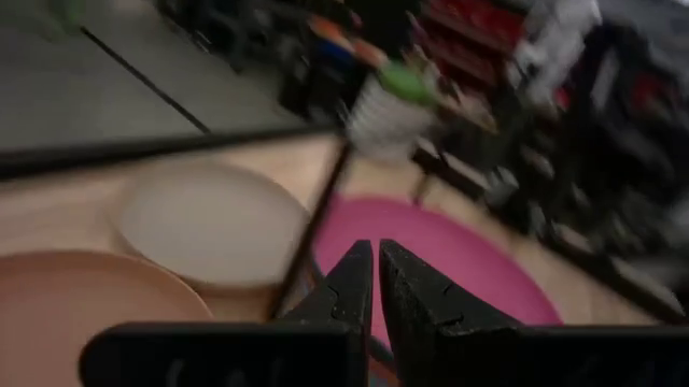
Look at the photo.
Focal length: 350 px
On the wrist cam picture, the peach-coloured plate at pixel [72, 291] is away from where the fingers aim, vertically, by 8.2 cm down.
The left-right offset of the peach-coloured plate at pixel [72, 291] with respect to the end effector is 19.2 cm left.
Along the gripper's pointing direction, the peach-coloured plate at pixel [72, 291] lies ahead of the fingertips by 9.5 cm.
